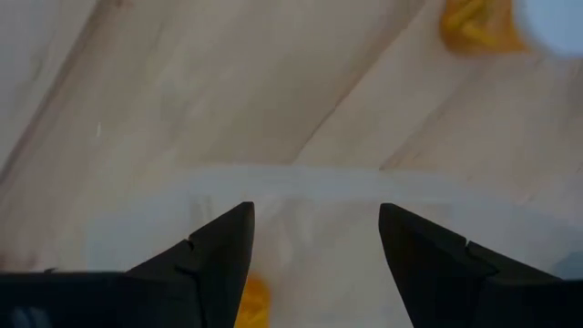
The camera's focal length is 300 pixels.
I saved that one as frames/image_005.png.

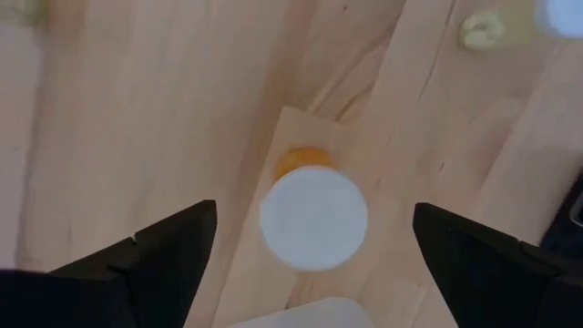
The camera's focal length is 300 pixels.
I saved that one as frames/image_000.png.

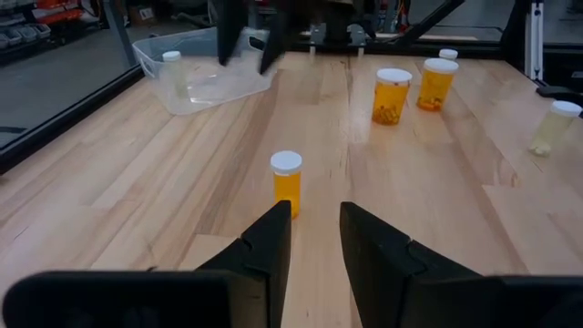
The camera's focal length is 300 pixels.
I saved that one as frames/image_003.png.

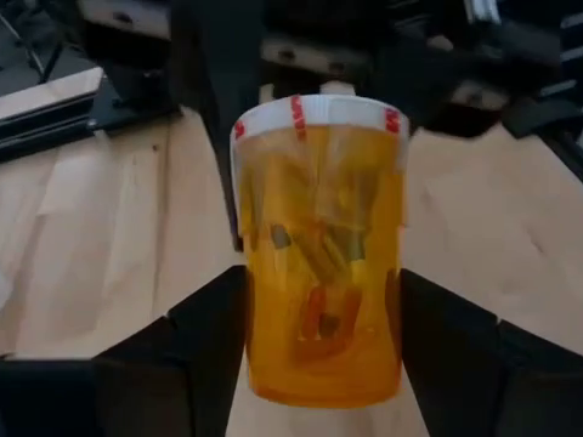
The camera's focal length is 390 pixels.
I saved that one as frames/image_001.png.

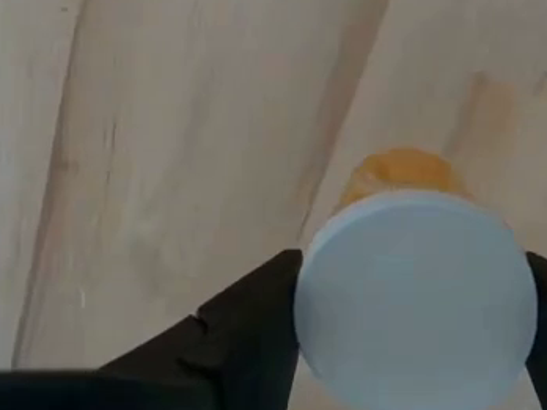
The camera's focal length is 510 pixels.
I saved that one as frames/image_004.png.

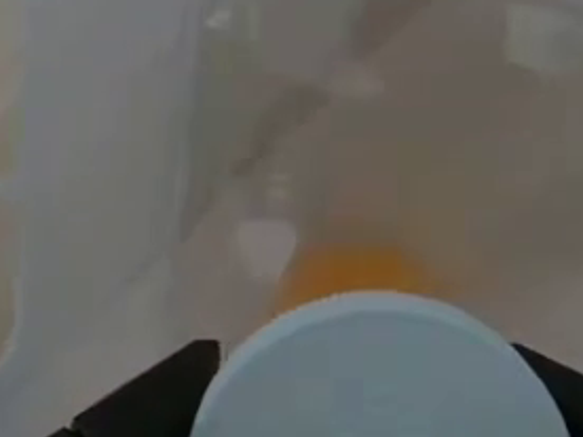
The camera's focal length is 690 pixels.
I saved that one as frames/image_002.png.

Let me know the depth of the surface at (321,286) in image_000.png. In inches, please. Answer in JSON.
{"result_in": 8.3}
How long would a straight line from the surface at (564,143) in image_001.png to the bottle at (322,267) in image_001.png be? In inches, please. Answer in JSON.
{"result_in": 12.8}
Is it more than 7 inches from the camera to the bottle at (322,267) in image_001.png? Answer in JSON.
{"result": false}
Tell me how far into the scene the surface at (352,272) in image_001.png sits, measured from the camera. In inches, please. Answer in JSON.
{"result_in": 3.6}
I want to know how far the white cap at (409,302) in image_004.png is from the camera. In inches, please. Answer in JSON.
{"result_in": 3.6}
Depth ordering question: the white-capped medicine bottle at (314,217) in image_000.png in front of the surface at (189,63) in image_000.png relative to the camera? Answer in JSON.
{"result": true}
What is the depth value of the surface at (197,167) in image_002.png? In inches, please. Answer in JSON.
{"result_in": 6.0}
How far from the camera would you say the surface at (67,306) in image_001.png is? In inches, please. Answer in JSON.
{"result_in": 12.6}
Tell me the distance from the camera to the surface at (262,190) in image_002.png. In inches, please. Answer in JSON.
{"result_in": 6.0}
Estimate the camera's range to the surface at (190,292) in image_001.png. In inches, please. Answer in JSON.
{"result_in": 12.0}
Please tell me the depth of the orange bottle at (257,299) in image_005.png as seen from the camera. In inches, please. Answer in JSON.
{"result_in": 8.0}
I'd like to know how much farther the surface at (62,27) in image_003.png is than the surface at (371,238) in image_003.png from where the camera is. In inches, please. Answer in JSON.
{"result_in": 141.6}
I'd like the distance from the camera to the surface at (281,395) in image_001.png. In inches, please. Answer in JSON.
{"result_in": 3.5}
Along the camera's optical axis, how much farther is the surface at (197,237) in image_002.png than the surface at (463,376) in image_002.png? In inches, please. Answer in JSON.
{"result_in": 3.4}
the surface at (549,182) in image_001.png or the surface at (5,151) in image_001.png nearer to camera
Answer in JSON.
{"result": "surface at (549,182) in image_001.png"}
